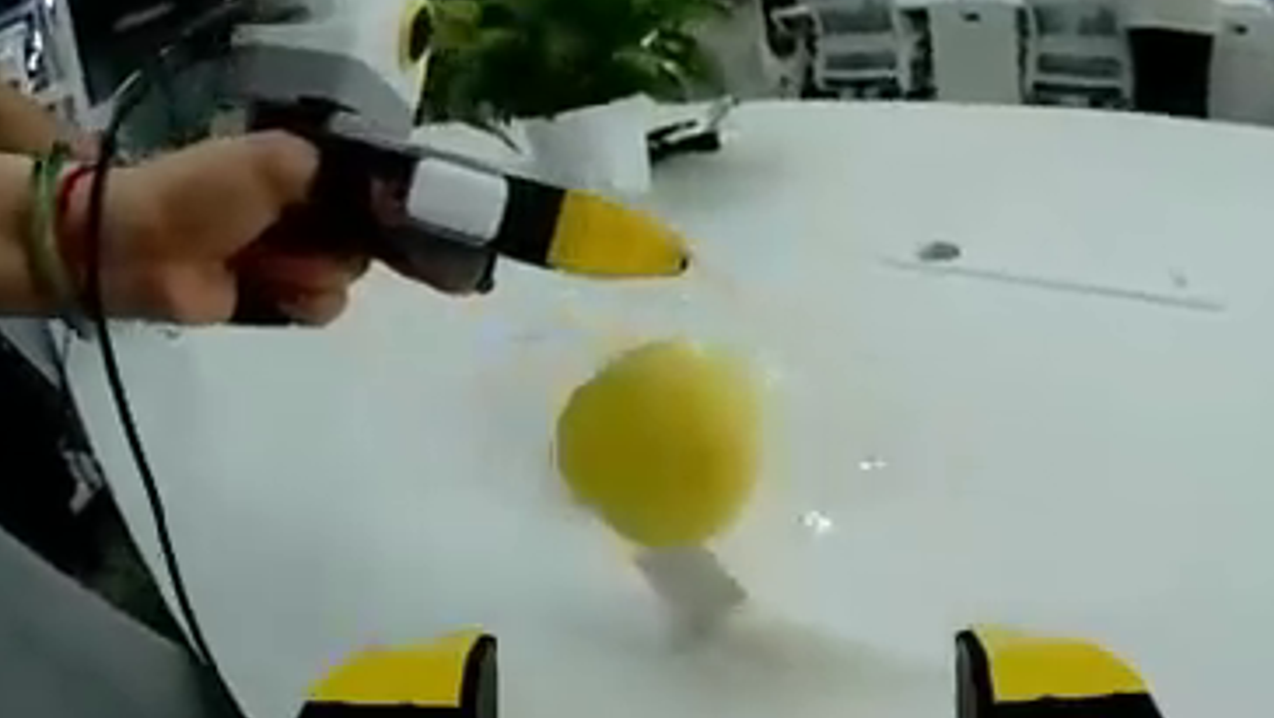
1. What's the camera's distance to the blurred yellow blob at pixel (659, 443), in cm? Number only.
26.1
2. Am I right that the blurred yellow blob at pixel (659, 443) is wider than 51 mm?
Yes.
